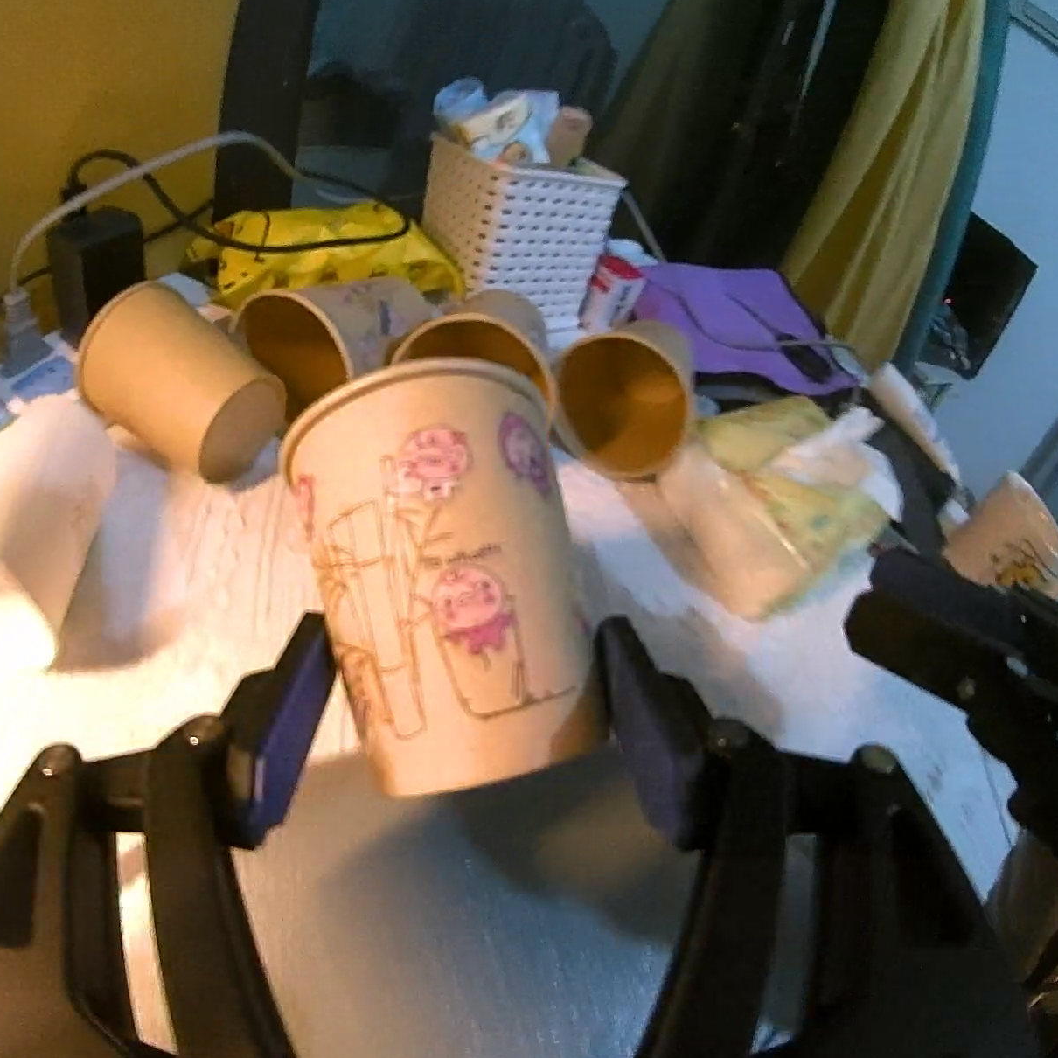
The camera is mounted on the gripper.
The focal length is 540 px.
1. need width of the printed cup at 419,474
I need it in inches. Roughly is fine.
2 in
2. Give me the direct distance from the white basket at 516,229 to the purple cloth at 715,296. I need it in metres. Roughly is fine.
0.20 m
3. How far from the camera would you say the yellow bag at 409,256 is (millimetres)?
282 mm
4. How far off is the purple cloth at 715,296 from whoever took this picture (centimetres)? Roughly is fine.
38 cm
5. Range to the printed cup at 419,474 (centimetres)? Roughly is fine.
11 cm
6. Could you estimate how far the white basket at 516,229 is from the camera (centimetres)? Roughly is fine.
28 cm
